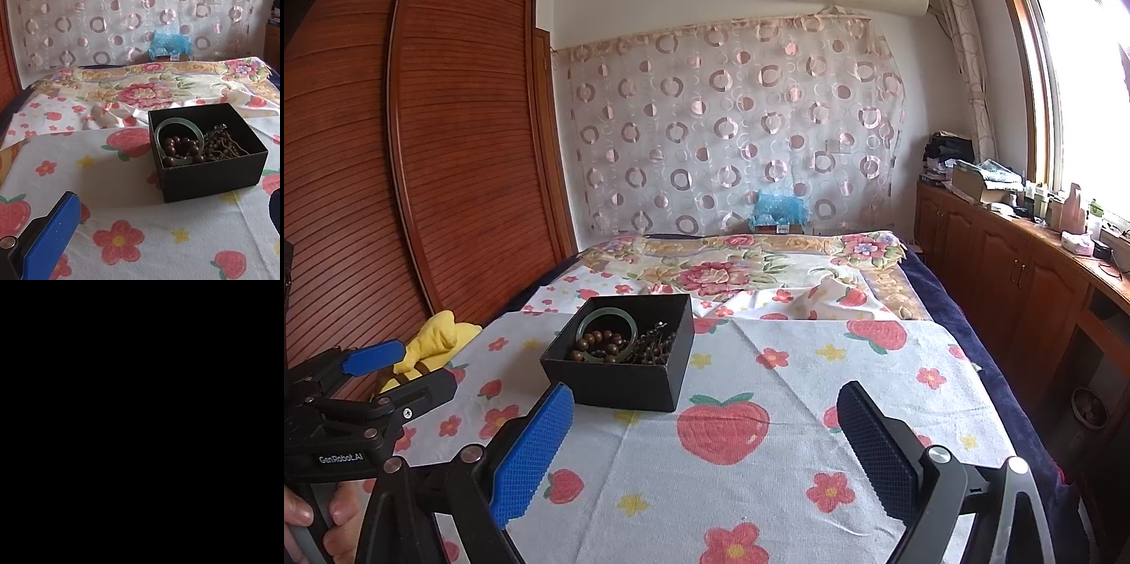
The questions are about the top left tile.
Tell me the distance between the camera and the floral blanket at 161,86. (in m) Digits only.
1.218

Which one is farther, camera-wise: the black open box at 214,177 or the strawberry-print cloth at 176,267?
black open box

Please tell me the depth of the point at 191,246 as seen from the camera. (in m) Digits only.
0.222

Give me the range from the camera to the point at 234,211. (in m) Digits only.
0.249

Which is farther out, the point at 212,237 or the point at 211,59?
point at 211,59

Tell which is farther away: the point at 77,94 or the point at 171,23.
point at 171,23

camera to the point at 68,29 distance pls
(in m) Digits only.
1.882

